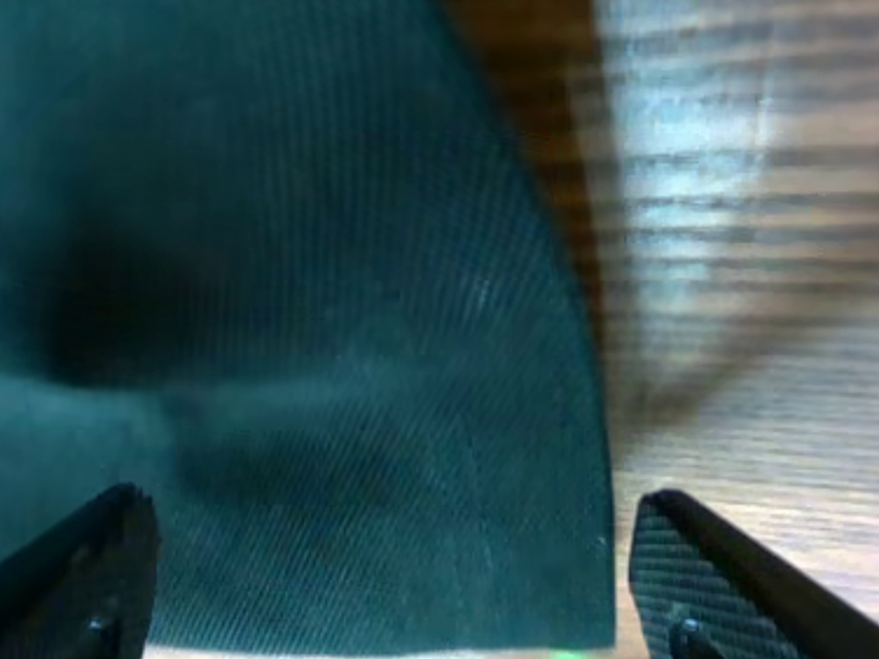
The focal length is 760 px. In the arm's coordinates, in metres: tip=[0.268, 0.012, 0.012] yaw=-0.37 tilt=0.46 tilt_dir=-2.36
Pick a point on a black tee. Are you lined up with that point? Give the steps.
Black tee: at (120, 183)
Spot straight below the gripper: (408, 446)
Error right in the picture ≈ -0.033 m
Error up in the picture ≈ 0.038 m
Picture right, in the arm's axes = (cos(yaw), sin(yaw)) = (cos(-0.37), sin(-0.37)) = (0.932, -0.362)
Picture up, in the arm's axes = (-sin(yaw), cos(yaw)) = (0.362, 0.932)
Move = error right × picture right + error up × picture up = -0.033 × (0.932, -0.362) + 0.038 × (0.362, 0.932) = (-0.017, 0.047) m
Goal = tip + move = (0.268, 0.012) + (-0.017, 0.047) = (0.251, 0.059) m
Length of the move = √((-0.017)² + 0.047²) = 0.050 m
Lined up (within 0.02 m)? 0.050 ≥ 0.02, so no
